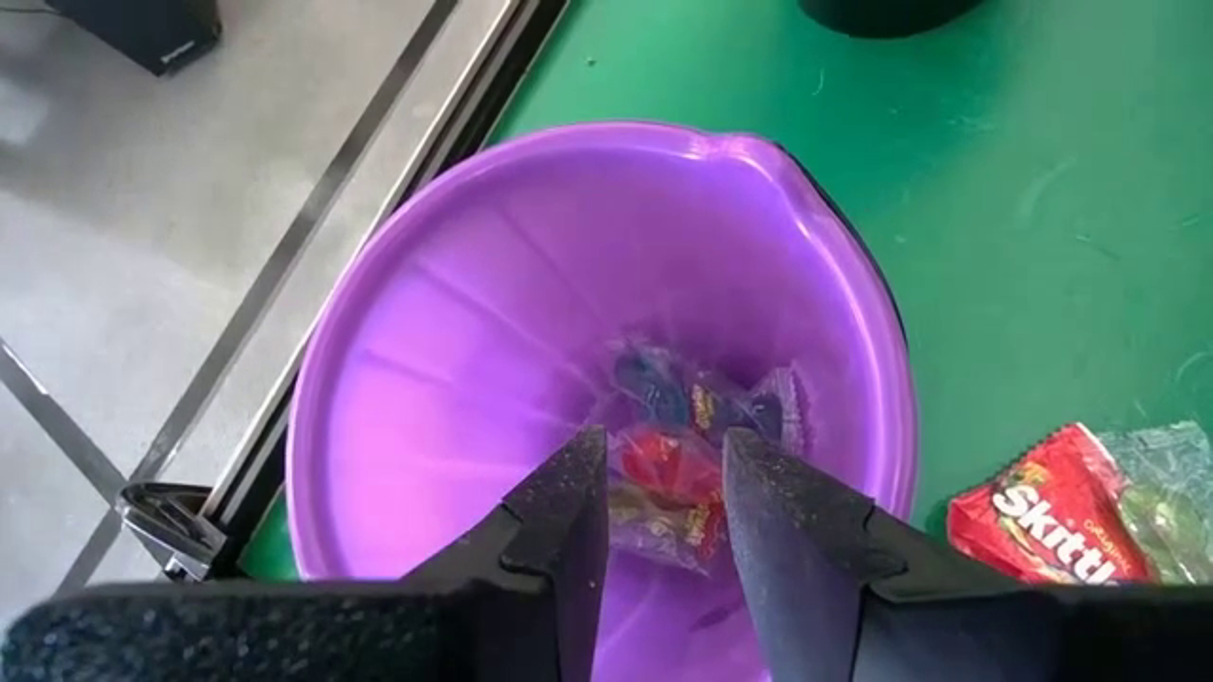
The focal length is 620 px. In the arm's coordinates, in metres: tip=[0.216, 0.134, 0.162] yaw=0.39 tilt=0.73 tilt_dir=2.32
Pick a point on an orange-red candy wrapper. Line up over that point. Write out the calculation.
Orange-red candy wrapper: pixel (1033, 521)
Where the gripper would land: (757, 510)
Gap right in the picture ≈ 0.098 m
Gap up in the picture ≈ -0.007 m
Picture right, in the arm's axes = (cos(yaw), sin(yaw)) = (cos(0.39), sin(0.39)) = (0.925, 0.380)
Picture up, in the arm's axes = (-sin(yaw), cos(yaw)) = (-0.380, 0.925)
Move = gap right · picture right + gap up · picture up = 0.098 · (0.925, 0.380) + (-0.007) · (-0.380, 0.925) = (0.093, 0.031) m
New position = tip + move = (0.216, 0.134) + (0.093, 0.031) = (0.309, 0.165) m
Length of the move = √(0.093² + 0.031²) = 0.098 m
Lined up already (within 0.02 m)? 0.098 ≥ 0.02, so no
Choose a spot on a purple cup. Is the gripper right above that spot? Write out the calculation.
Purple cup: pixel (609, 233)
Where the gripper would land: (757, 510)
Gap right in the picture ≈ -0.034 m
Gap up in the picture ≈ 0.086 m
Picture right, in the arm's axes = (cos(yaw), sin(yaw)) = (cos(0.39), sin(0.39)) = (0.925, 0.380)
Picture up, in the arm's axes = (-sin(yaw), cos(yaw)) = (-0.380, 0.925)
Move = gap right · picture right + gap up · picture up = -0.034 · (0.925, 0.380) + 0.086 · (-0.380, 0.925) = (-0.064, 0.067) m
New position = tip + move = (0.216, 0.134) + (-0.064, 0.067) = (0.152, 0.201) m
Length of the move = √((-0.064)² + 0.067²) = 0.093 m
Lined up (within 0.02 m)? 0.093 ≥ 0.02, so no
